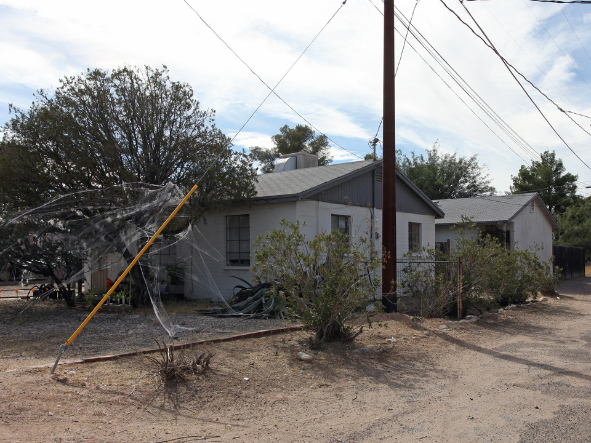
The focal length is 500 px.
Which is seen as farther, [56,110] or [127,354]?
[56,110]

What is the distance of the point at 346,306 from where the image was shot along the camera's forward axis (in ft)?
25.8

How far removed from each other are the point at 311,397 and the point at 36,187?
885 centimetres

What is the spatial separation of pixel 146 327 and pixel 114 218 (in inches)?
87.9

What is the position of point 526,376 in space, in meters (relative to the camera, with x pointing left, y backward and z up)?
(-3.09, -6.61, -2.08)

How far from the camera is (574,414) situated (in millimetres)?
5086

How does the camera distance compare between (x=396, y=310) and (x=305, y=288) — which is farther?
(x=396, y=310)

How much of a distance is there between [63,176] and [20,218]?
5.17 feet

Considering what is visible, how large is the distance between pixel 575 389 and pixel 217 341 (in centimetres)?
503

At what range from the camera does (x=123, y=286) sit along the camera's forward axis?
43.1 feet

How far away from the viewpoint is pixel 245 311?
11148 millimetres

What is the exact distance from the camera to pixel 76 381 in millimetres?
5676

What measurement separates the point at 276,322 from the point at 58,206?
17.5 ft

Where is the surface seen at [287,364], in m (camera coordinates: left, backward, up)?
(0.11, -6.95, -2.01)

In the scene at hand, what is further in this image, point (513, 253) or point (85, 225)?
point (513, 253)

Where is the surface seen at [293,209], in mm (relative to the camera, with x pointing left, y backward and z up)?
(61, -13992, 339)

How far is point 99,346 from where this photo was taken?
7.80 metres

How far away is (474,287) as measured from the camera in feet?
38.5

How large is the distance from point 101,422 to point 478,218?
73.8ft

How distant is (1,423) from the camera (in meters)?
4.45

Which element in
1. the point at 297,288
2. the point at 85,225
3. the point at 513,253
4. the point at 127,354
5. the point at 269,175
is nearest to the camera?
the point at 127,354

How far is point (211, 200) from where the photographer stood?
1369 cm

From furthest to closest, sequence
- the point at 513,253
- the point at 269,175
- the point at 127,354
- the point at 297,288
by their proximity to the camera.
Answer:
the point at 269,175 > the point at 513,253 > the point at 297,288 > the point at 127,354
